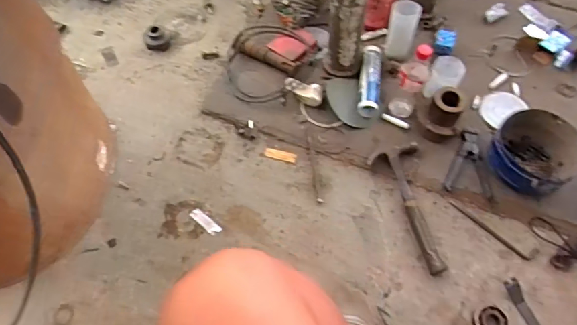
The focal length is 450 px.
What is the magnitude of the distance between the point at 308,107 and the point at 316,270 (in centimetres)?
46.8

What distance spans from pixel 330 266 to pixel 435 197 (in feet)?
1.099

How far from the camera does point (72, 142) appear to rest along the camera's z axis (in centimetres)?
96.1

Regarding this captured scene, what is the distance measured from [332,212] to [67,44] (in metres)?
0.990

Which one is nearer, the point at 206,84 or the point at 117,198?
the point at 117,198

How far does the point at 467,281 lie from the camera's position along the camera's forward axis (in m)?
1.021

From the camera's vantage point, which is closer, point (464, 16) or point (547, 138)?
point (547, 138)

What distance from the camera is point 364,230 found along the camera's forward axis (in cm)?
106.1

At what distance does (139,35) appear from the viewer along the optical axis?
1.406 m

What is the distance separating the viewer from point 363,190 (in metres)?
1.144

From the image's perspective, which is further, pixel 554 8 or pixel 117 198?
pixel 554 8

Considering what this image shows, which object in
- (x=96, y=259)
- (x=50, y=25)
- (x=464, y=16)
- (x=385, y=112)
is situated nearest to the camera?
(x=50, y=25)

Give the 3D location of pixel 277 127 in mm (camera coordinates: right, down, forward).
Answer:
(-31, -96, 1224)

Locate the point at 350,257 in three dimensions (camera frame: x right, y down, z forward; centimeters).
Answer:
(14.1, 21.8, 102.2)

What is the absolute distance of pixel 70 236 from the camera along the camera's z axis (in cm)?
99.2

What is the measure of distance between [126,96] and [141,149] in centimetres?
21.7

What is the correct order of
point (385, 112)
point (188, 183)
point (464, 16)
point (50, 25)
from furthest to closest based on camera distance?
1. point (464, 16)
2. point (385, 112)
3. point (188, 183)
4. point (50, 25)

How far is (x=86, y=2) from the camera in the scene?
148.6 centimetres

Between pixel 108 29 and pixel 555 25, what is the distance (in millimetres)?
1539

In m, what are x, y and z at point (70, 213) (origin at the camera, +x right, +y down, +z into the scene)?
(-0.479, 0.112, 0.977)

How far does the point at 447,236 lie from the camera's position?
1080 millimetres

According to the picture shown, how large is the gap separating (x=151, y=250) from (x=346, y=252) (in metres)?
0.449

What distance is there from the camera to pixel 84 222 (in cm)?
102.5
